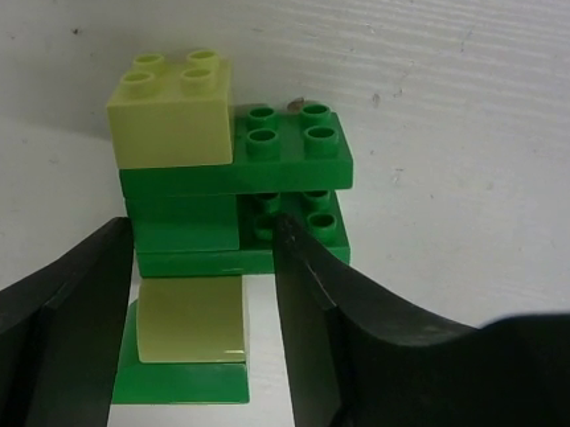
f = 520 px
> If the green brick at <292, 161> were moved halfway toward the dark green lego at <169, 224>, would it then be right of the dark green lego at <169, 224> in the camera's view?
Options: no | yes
yes
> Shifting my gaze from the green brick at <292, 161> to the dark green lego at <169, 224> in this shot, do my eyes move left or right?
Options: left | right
left
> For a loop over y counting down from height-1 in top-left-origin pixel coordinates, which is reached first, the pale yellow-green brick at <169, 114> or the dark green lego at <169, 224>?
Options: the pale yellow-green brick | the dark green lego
the dark green lego
